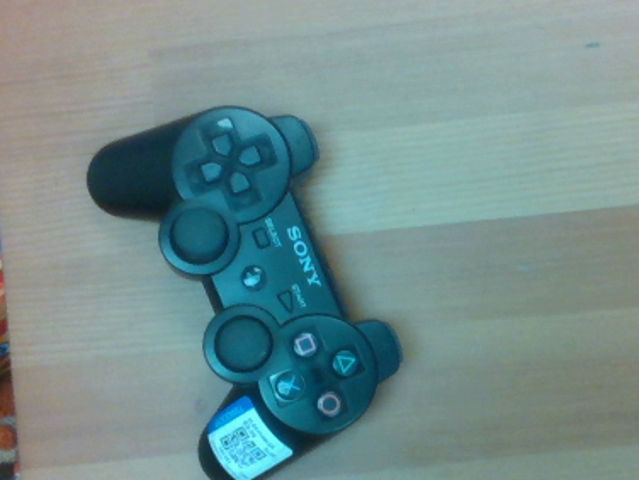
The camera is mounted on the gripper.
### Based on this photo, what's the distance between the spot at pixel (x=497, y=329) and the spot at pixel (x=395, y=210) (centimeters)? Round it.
~7 cm

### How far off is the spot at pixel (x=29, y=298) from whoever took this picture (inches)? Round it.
Close to 18 in.

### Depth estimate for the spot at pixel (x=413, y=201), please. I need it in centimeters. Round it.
44 cm.

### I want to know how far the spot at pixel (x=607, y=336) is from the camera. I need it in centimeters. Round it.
43 cm from the camera.

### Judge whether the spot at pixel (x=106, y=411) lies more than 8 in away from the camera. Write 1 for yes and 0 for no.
1

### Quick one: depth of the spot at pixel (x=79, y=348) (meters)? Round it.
About 0.45 m.

